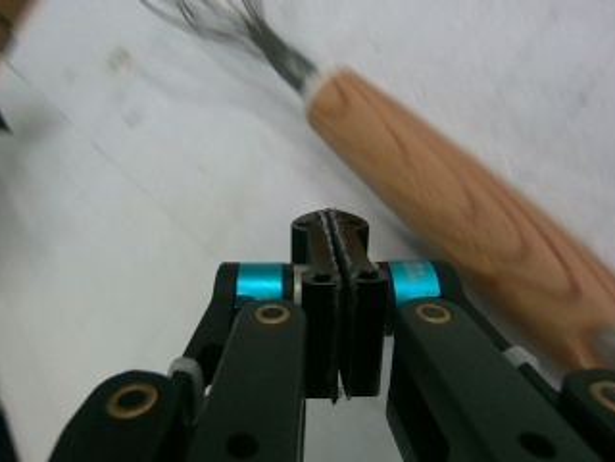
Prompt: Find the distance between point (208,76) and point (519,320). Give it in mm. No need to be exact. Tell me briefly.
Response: Approximately 166 millimetres.

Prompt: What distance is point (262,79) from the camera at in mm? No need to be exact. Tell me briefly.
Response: 172 millimetres.

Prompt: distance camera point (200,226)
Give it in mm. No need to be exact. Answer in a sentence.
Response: I'd say 161 millimetres.

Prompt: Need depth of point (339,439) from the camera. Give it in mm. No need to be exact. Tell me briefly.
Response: Around 111 millimetres.

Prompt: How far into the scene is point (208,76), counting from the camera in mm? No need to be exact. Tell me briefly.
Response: Looks like 191 millimetres.

